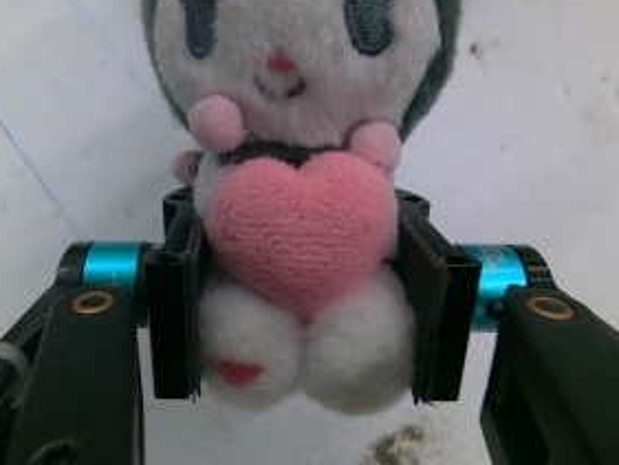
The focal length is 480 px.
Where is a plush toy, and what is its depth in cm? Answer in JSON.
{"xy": [300, 25], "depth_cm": 6.0}
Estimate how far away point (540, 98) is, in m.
0.187
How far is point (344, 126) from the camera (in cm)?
6.7
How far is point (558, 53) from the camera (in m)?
0.193
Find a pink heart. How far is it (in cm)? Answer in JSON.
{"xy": [300, 223], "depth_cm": 5.9}
